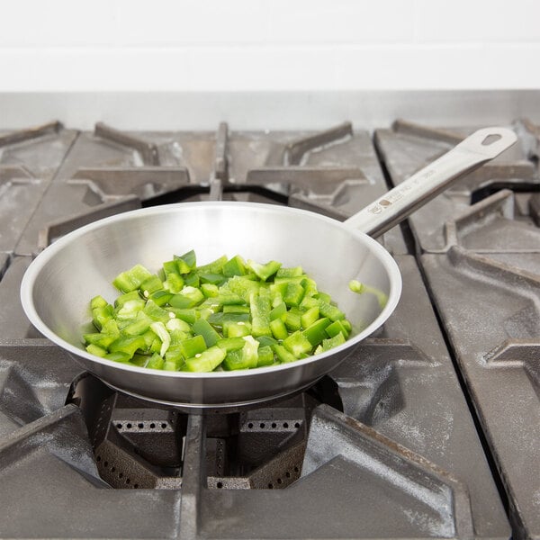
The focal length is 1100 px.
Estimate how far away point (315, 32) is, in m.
1.000
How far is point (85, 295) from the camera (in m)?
0.725
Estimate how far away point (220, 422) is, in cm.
68.1
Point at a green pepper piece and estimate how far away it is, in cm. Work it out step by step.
Position in the image: (259, 315)
Edge pixels: (257, 294), (262, 335)
Apparent span = sqrt((262 - 257)^2 + (335 - 294)^2) = 41 px
Real span: about 2.6 cm
Depth = focal length * real span / apparent span = 1100 * 2.6 / 41 = 69.8 cm
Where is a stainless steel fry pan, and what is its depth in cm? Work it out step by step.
Position in the image: (251, 239)
Edge pixels: (35, 326), (514, 139)
Apparent span = sqrt((514 - 35)^2 + (326 - 139)^2) = 514 px
Real span: about 34.2 cm
Depth = focal length * real span / apparent span = 1100 * 34.2 / 514 = 73.2 cm
